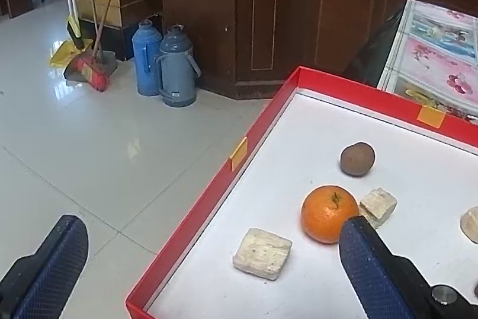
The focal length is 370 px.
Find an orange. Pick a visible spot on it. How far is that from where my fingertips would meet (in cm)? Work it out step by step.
Where the fingertips would meet: pixel (212, 215), depth ≈ 13.1 cm
Orange: pixel (327, 206), depth ≈ 19.7 cm
Ahead = object depth − fingertip depth = 19.7 − 13.1 = 6.6 cm
Right of the fingertips ≈ 6.5 cm
Down from the fingertips ≈ 1.4 cm
Straight-line distance = √(ahead² + right² + down²) = √(6.6² + 6.5² + 1.4²) = 9.4 cm
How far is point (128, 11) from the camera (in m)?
2.02
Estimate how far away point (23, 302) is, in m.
0.07
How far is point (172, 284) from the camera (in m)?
0.19
